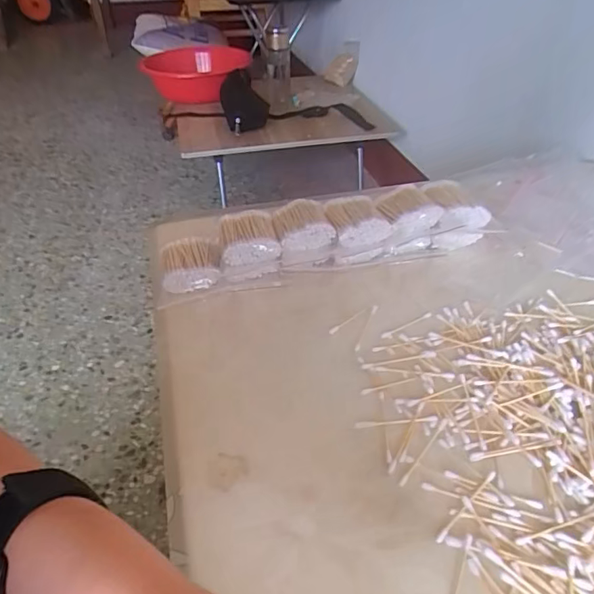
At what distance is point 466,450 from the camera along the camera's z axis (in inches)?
14.96

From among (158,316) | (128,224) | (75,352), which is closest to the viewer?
(158,316)

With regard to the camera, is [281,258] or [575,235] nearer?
[281,258]

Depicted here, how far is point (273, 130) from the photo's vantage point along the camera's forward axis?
1378mm

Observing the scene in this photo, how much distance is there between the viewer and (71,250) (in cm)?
135.6

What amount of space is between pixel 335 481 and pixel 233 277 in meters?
0.243

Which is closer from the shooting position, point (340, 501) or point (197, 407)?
point (340, 501)

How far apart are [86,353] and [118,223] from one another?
561 mm

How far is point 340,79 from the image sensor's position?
1.666 m

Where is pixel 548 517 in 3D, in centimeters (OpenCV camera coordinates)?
(17.5, 15.3, 34.0)

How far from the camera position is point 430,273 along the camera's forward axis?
21.99 inches

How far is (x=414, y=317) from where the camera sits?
497 mm

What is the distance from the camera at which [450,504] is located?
0.348 m

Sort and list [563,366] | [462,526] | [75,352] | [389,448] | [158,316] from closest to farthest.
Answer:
[462,526]
[389,448]
[563,366]
[158,316]
[75,352]

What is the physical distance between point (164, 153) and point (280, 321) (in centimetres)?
166.3

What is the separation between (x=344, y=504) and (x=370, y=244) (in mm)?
289

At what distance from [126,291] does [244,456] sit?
2.983 ft

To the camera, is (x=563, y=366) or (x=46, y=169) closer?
(x=563, y=366)

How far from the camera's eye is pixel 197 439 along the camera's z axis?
0.396 m

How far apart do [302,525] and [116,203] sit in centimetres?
143.9

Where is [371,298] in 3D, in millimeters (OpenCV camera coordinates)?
(80, 1, 528)

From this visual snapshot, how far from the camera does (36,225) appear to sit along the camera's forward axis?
1501 millimetres

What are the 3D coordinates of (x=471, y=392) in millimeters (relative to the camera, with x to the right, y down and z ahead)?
(147, 80, 411)
